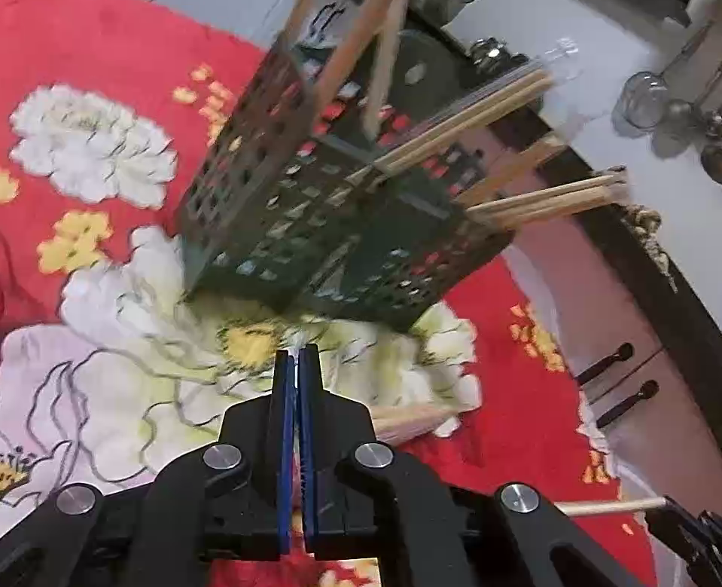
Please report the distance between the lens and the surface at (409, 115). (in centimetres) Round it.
It's roughly 28 cm from the lens.
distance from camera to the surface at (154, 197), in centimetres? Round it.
24 cm.
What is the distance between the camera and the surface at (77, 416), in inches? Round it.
Estimated at 6 in.
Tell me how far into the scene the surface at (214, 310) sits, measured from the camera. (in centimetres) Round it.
I'd estimate 22 cm.
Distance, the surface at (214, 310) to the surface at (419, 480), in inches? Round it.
Just about 7 in.
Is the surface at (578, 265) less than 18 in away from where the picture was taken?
No
